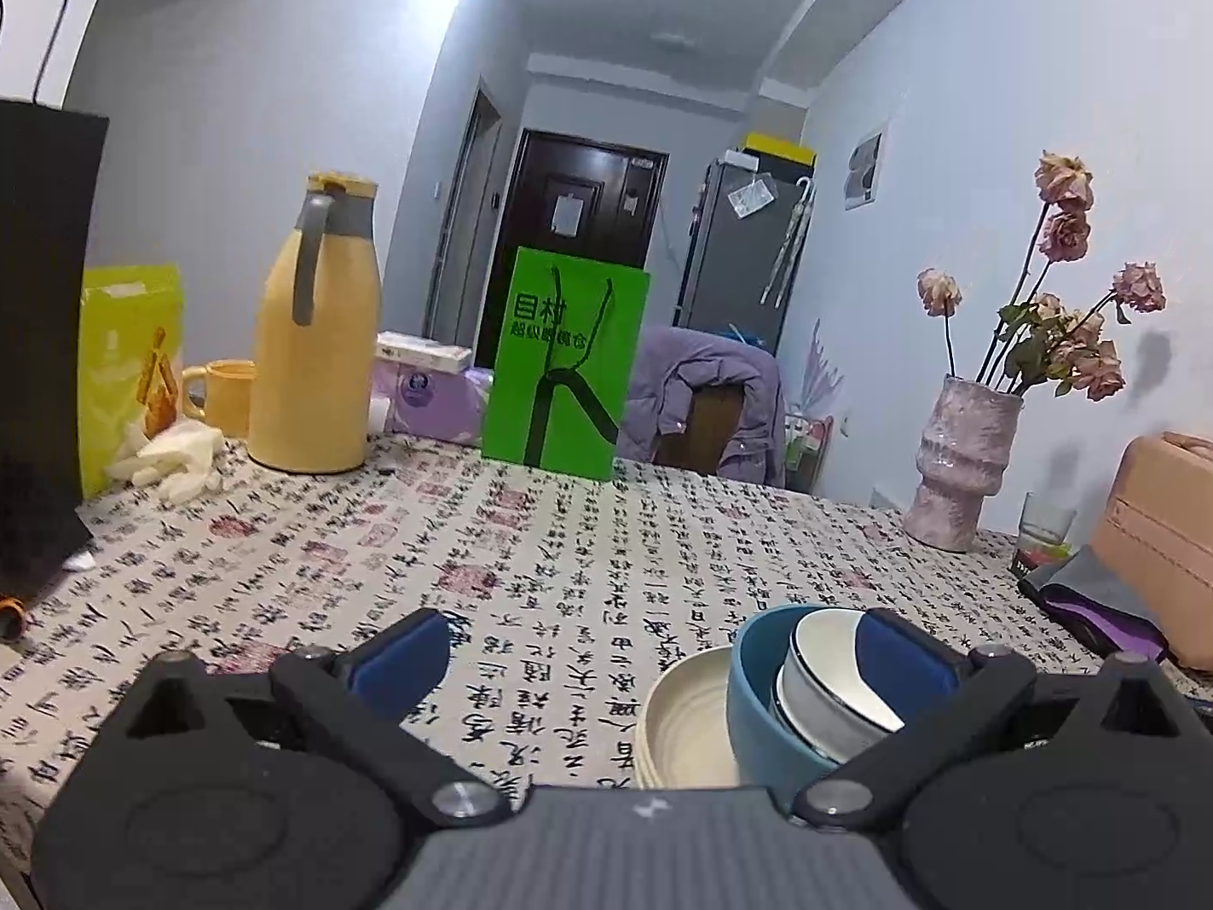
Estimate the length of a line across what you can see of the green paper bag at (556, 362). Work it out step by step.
Physical span ≈ 17.1 cm
Edges: (498, 351), (629, 376)
Apparent span = √((629 - 498)² + (376 - 351)²) = 133 px
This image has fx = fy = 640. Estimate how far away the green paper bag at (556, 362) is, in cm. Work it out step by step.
Distance from the camera = focal length × physical span / apparent span = 640 × 17.1 / 133 = 82.3 cm
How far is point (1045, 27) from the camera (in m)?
1.145
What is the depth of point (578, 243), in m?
4.941
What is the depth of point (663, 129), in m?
4.702
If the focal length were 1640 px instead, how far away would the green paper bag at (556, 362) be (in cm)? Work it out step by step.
Distance from the camera = focal length × physical span / apparent span = 1640 × 17.1 / 133 = 210.9 cm
